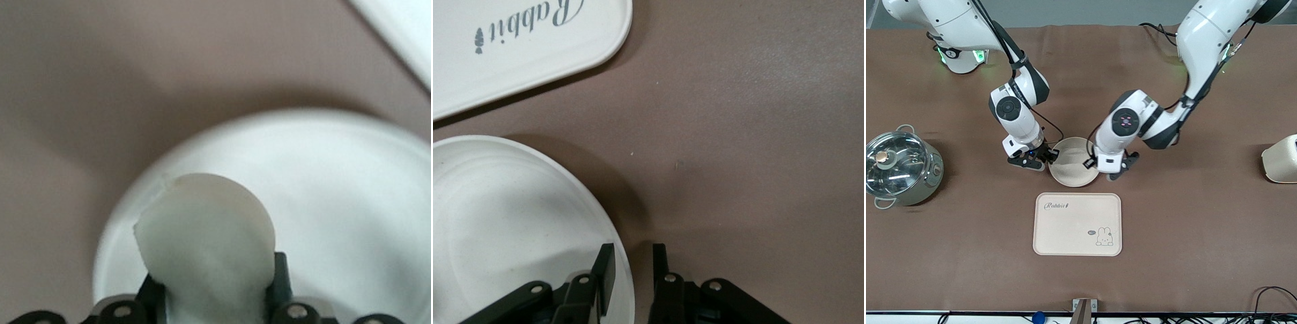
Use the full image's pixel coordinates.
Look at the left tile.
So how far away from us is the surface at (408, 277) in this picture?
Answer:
25.0 centimetres.
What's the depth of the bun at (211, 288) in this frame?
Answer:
13.4 centimetres.
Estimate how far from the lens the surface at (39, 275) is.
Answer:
24.6 centimetres.
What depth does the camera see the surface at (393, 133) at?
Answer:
21.0 centimetres.
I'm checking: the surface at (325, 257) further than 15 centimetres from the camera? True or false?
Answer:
True.
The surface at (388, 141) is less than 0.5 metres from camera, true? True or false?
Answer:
True.
